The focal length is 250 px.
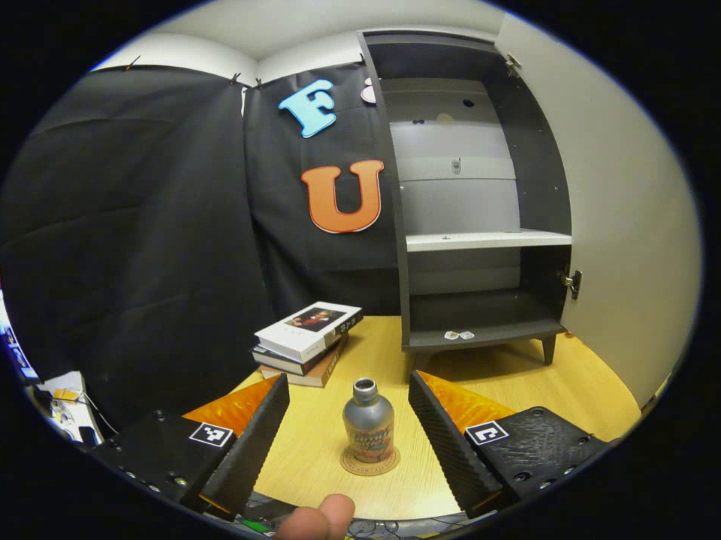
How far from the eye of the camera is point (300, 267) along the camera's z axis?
34.16 inches

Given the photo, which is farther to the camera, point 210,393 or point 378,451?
point 210,393

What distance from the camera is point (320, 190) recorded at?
2.652ft

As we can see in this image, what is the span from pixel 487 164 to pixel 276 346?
0.749 m

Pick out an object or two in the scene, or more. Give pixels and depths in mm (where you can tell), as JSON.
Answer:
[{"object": "bottle", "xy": [369, 421], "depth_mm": 214}, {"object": "coaster", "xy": [369, 462]}]

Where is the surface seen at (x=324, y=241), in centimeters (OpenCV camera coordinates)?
(-12.6, -11.6, 83.5)

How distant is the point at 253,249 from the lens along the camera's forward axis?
876 millimetres

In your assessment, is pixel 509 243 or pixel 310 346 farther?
pixel 310 346

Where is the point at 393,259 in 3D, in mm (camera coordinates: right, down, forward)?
(113, -39, 802)

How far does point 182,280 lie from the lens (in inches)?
24.60

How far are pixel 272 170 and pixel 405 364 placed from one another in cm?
88.5

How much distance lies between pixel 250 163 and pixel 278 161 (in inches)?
5.01

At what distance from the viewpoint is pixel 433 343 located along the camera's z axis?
39.2 centimetres

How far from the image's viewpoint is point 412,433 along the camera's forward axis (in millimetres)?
313

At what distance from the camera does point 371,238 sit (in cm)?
80.2

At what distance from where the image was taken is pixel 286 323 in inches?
22.22

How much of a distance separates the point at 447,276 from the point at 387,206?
33.6 centimetres

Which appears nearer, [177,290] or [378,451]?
[378,451]
